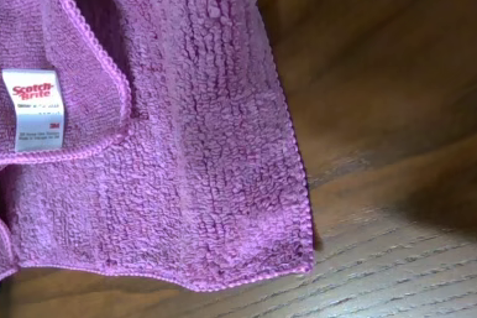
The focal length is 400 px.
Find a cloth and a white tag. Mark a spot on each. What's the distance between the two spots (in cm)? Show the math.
Cloth: pixel (167, 197), depth ≈ 16.3 cm
White tag: pixel (32, 84), depth ≈ 16.1 cm
Difference across the image ≈ 7.1 cm
Depth difference = 16.3 − 16.1 = 0.2 cm
Total distance = √(difference across the image² + depth difference²) = √(7.1² + 0.2²) = 7.1 cm
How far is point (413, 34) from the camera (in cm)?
10.9
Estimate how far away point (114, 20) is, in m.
0.154
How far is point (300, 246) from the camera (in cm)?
13.5
